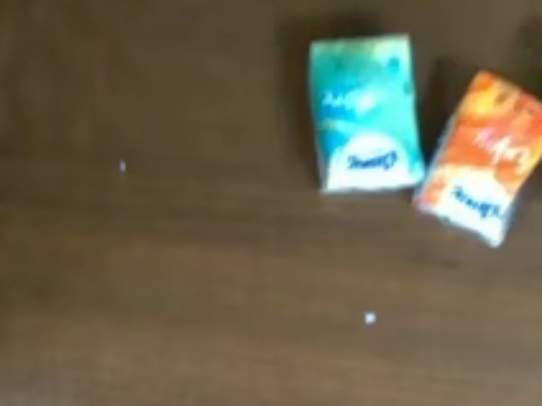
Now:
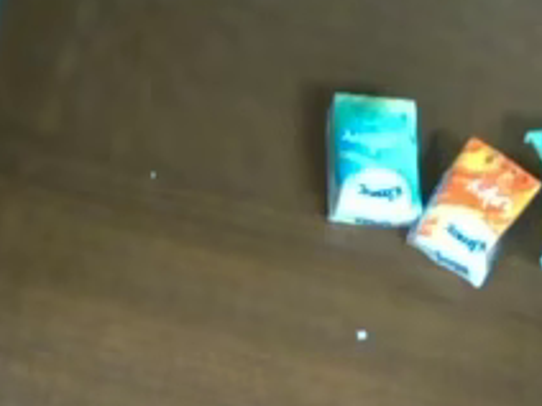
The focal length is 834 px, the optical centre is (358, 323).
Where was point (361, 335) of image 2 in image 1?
[370, 318]
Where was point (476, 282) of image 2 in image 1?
[494, 242]
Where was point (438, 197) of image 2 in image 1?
[442, 155]
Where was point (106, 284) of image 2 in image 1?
[92, 299]
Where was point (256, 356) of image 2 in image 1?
[260, 355]
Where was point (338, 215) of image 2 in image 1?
[331, 188]
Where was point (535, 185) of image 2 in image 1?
out of view
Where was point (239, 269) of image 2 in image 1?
[230, 261]
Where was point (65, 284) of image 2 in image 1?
[50, 305]
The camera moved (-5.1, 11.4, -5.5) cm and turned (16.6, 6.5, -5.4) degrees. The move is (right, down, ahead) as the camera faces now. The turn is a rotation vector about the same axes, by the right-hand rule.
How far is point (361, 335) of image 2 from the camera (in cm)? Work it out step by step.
Same point in image 1: (370, 318)
Lens distortion: small
Corrected for the turn = (370, 318) rotated by (-16.6, -6.5, 5.4) degrees = (262, 563)
Disparity in y = 563 - 335 = 228 px
Pixels from centre = 563 - 323 = 240 px
Depth = (focal length * move down - pixels from centre * move ahead) / disparity = (834 * 11.4 - 240 * (-5.5)) / 228 = (9507.6 - (-1320)) / 228 = 10827.6 / 228 = 47.5 cm
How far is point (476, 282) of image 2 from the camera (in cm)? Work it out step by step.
Same point in image 1: (494, 242)
Lens distortion: small
Corrected for the turn = (494, 242) rotated by (-16.6, -6.5, 5.4) degrees = (395, 494)
Disparity in y = 494 - 282 = 212 px
Pixels from centre = 494 - 323 = 171 px
Depth = (focal length * move down - pixels from centre * move ahead) / disparity = (834 * 11.4 - 171 * (-5.5)) / 212 = (9507.6 - (-940.5)) / 212 = 10448.1 / 212 = 49.3 cm
